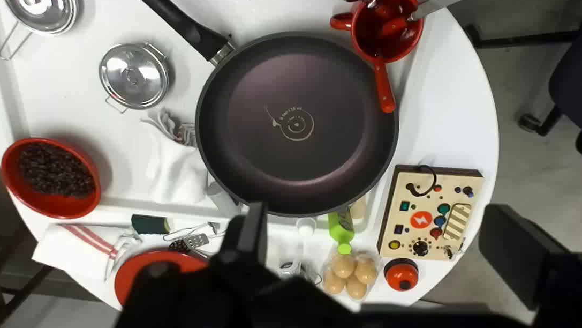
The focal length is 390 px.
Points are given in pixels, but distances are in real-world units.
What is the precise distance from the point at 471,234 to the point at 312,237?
0.303 metres

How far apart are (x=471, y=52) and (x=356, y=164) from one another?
243 millimetres

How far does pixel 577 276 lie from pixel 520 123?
4.870ft

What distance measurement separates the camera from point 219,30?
0.586 meters

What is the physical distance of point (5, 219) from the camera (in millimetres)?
1765

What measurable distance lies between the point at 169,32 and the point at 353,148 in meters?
0.341

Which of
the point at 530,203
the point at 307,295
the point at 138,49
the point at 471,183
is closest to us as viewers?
the point at 307,295

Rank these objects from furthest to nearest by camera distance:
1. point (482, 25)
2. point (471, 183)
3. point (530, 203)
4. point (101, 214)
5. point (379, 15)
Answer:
1. point (530, 203)
2. point (482, 25)
3. point (101, 214)
4. point (471, 183)
5. point (379, 15)

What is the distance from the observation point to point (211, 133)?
630 millimetres

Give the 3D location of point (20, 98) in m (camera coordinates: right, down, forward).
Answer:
(-0.448, -0.107, 0.660)

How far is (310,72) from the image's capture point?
611 millimetres

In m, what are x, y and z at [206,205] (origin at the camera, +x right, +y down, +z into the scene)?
(-0.161, 0.078, 0.748)

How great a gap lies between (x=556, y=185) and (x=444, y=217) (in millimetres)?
1108

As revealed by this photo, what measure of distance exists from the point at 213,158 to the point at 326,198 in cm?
20.4

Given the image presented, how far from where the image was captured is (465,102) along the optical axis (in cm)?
62.5

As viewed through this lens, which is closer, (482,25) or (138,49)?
(138,49)

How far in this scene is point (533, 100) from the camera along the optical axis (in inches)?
53.11

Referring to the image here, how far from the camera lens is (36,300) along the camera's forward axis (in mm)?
1886

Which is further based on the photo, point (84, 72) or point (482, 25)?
point (482, 25)

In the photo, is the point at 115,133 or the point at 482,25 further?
the point at 482,25

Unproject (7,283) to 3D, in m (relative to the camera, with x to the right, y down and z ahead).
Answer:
(-1.420, 0.602, 1.985)

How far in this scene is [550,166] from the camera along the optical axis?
4.817 feet

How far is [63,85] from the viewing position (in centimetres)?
64.6
